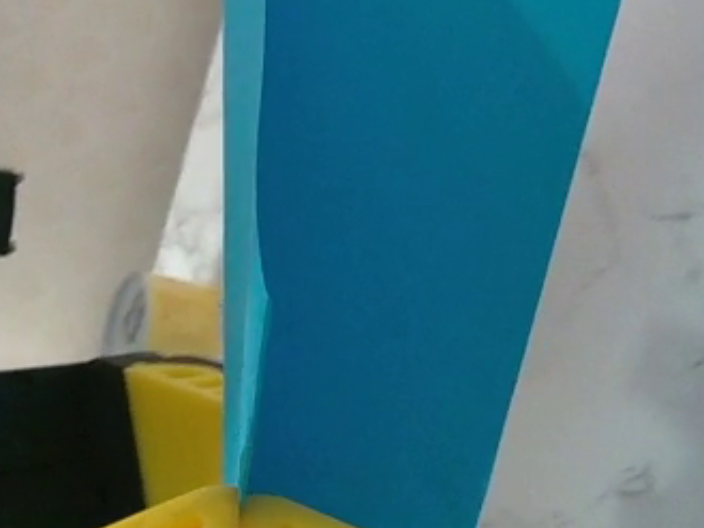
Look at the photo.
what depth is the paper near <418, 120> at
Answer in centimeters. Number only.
11
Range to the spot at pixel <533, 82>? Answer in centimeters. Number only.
11
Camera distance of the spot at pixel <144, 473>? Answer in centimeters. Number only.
19
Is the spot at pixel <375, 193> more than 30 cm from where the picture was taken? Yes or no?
No.
